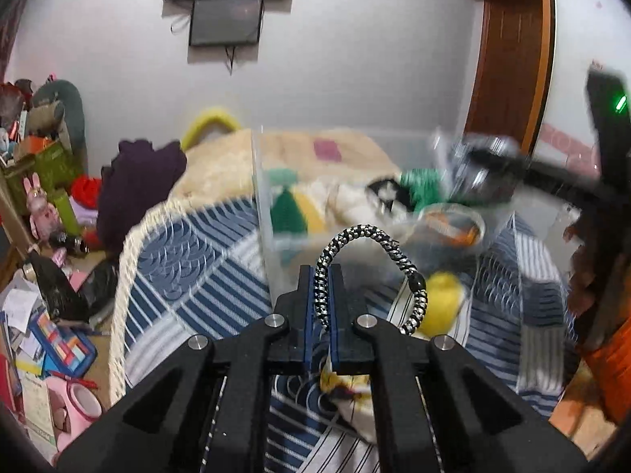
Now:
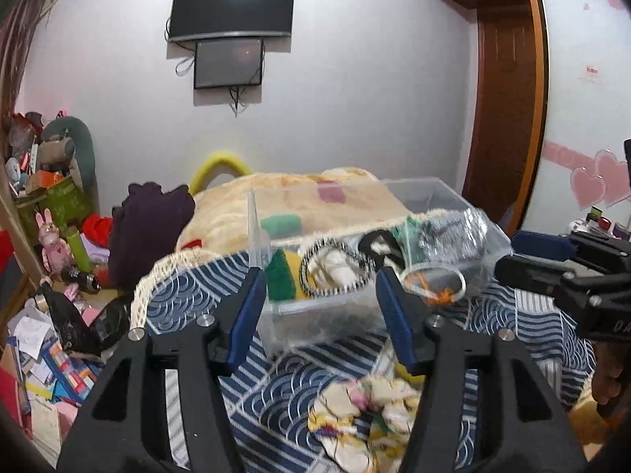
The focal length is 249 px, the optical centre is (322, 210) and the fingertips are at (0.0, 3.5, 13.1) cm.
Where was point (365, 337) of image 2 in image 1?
[378, 287]
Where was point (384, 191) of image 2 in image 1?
[379, 152]
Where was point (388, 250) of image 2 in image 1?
[396, 196]
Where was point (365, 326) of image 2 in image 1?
[377, 275]
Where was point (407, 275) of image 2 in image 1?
[425, 215]
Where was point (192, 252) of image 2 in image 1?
[187, 200]
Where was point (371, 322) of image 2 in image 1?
[381, 271]
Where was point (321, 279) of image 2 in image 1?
[331, 219]
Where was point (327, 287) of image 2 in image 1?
[338, 226]
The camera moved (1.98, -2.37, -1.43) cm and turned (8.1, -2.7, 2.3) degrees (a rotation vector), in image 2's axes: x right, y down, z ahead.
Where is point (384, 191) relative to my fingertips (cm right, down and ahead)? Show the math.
In image 1: (379, 152)
Lens distortion: too large to triangulate
Depth ≈ 31.9 cm
Right of the camera ≈ 8.1 cm
Down from the camera ≈ -2.5 cm
From the fingertips = (right, down, depth) − fingertips = (8.1, -2.5, 31.9) − (0.0, 3.5, 13.1) = (8.1, -6.0, 18.8) cm
Would closing now pinch that exact spot? no
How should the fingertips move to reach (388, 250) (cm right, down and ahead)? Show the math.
In image 1: (396, 196)
Lens distortion: small
Without the rotation = (396, 196) rotated by (-8.1, 2.7, -2.3) degrees = (409, 228)
Parallax in y = 228 − 250 = -22 px
Pixels from centre = 228 − 210 = 18 px
Depth = (focal length × move down − pixels from centre × move ahead) / parallax = (249 × (-2.37) − 18 × (-1.43)) / (-22) = (-590.13 − (-25.74)) / (-22) = -564.39 / (-22) = 25.7 cm
Right of the camera ≈ 7.1 cm
Down from the camera ≈ 4.3 cm
From the fingertips = (right, down, depth) − fingertips = (7.1, 4.3, 25.7) − (0.0, 3.5, 13.1) = (7.1, 0.8, 12.6) cm
Would closing now pinch that exact spot? no
